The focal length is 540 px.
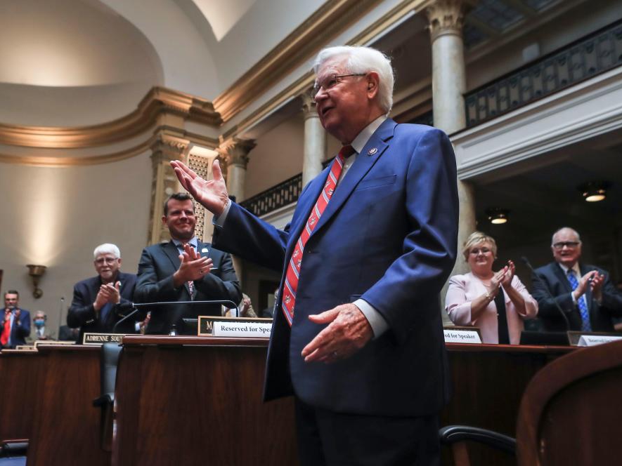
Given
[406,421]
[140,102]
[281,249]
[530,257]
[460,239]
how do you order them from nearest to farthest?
[406,421], [281,249], [460,239], [530,257], [140,102]

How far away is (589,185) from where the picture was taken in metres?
7.48

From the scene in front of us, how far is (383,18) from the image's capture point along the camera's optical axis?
8072 millimetres

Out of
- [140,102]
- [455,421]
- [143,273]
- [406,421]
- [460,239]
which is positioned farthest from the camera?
[140,102]

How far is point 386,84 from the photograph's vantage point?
1374 mm

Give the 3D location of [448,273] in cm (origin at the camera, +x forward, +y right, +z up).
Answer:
(107, 27, -8)

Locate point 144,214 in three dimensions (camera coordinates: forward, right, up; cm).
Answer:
(1173, -362, 40)

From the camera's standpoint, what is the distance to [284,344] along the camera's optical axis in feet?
4.18

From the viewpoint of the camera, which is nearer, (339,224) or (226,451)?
(339,224)

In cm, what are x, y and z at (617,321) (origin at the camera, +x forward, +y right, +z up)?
(494, 277, -80)

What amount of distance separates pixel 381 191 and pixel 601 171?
6.94 m

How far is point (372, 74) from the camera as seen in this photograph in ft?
4.40

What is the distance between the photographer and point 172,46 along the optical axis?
1192 centimetres

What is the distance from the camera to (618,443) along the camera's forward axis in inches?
21.9

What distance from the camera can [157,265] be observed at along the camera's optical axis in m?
2.56

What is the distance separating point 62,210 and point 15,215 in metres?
0.98

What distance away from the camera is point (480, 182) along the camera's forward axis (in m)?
6.99

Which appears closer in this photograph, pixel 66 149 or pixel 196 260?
pixel 196 260

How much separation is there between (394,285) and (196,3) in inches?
479

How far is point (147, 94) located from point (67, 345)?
9.73m

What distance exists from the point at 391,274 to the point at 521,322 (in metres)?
2.19

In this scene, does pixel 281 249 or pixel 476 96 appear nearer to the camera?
pixel 281 249

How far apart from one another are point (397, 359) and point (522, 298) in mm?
1961
